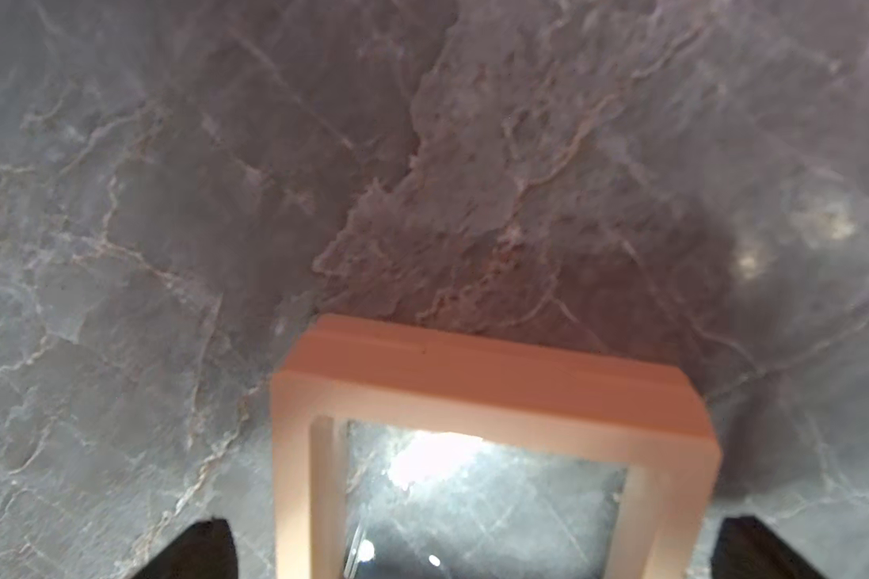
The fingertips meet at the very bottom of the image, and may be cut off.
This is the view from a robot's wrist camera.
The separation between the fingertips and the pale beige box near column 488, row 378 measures 33 mm.
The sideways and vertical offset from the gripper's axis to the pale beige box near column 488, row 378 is 3 mm to the right and 32 mm up.
